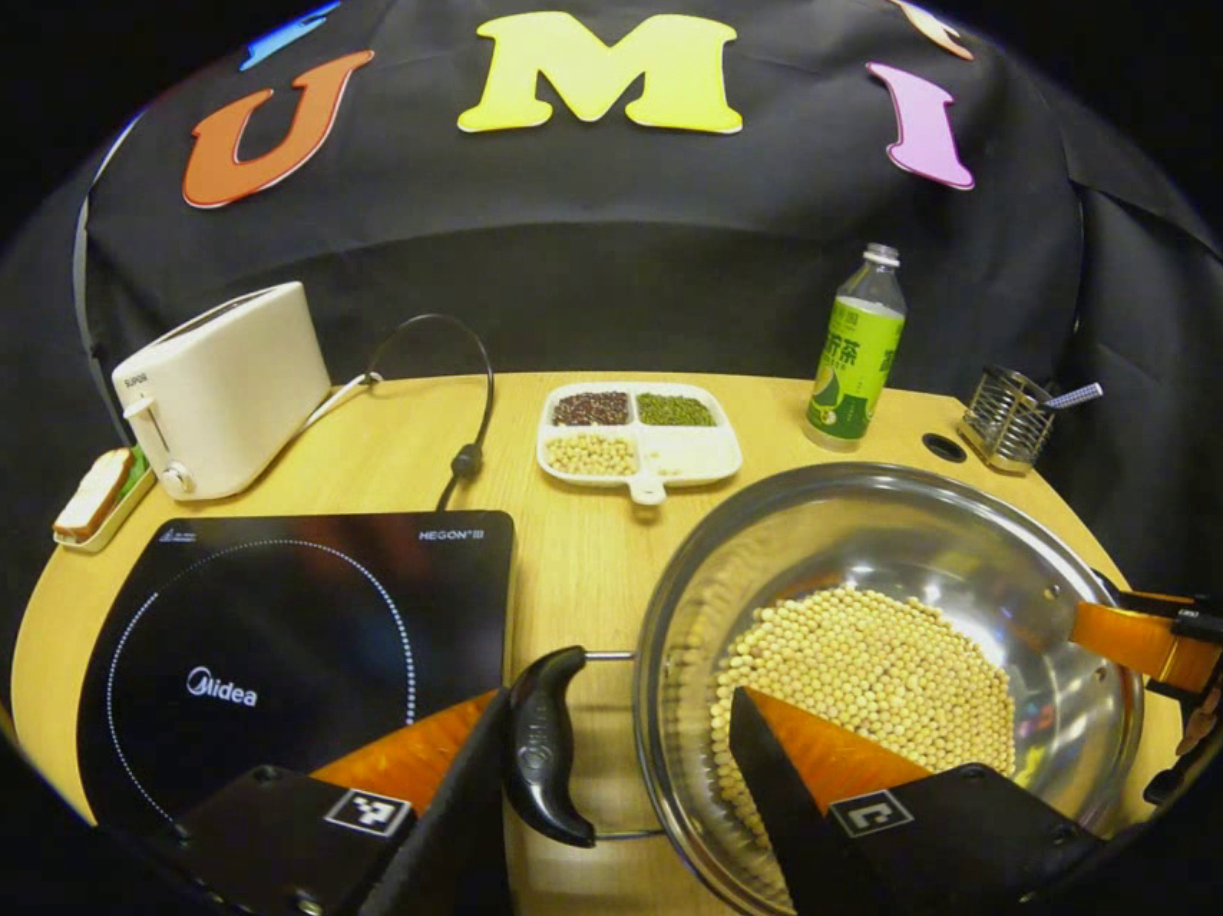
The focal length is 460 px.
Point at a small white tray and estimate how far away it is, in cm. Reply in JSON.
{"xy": [686, 455], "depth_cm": 33.2}
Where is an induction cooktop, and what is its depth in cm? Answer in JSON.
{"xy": [303, 630], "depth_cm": 15.6}
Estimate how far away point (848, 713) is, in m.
0.166
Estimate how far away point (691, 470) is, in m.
0.317
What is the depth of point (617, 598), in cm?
24.2
